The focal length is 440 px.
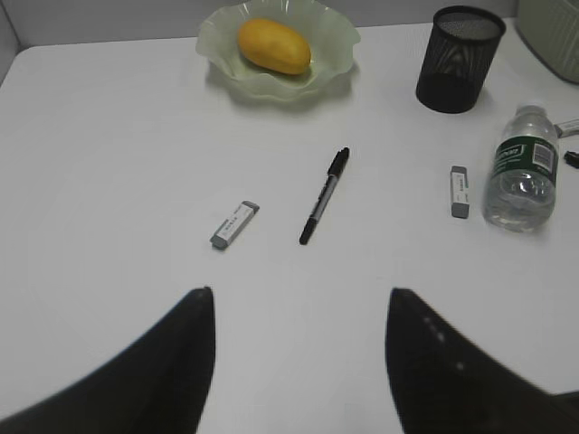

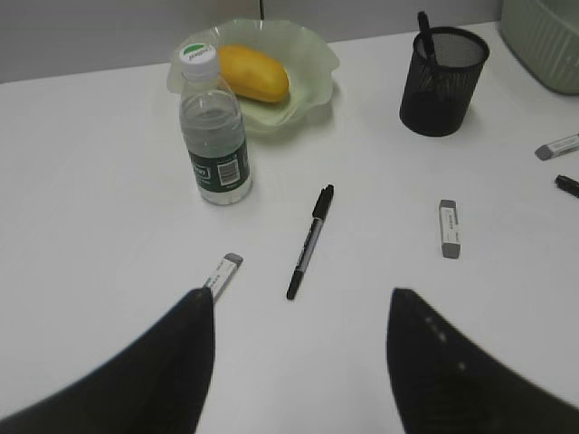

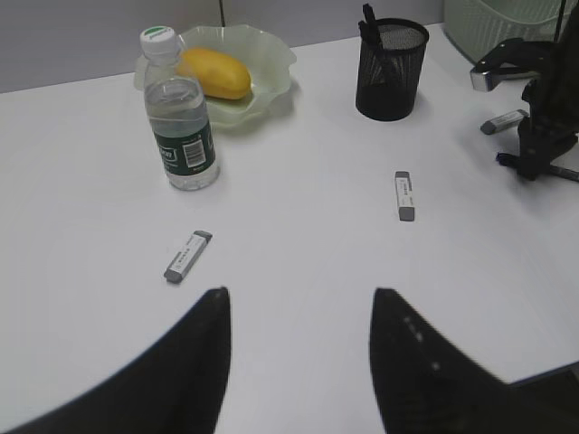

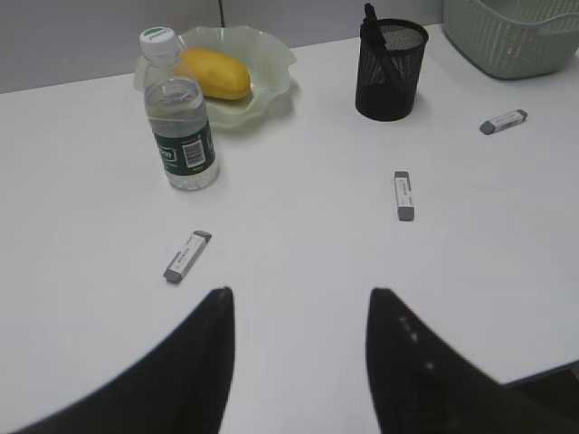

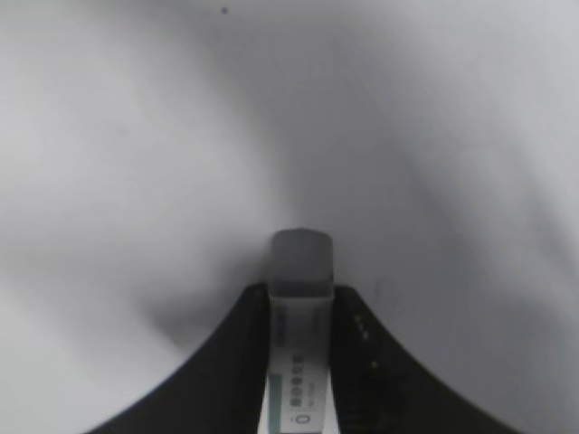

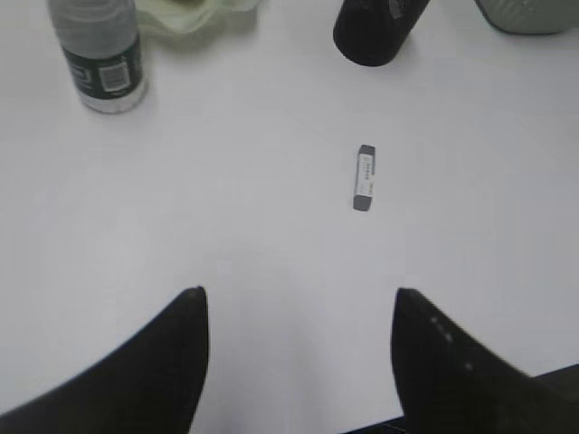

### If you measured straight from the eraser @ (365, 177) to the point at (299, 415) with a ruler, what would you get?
approximately 21.2 cm

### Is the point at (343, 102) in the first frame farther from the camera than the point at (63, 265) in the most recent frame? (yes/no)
yes

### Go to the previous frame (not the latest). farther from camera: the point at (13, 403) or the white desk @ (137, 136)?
the point at (13, 403)

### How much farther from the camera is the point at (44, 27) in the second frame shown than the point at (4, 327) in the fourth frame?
18.2 cm

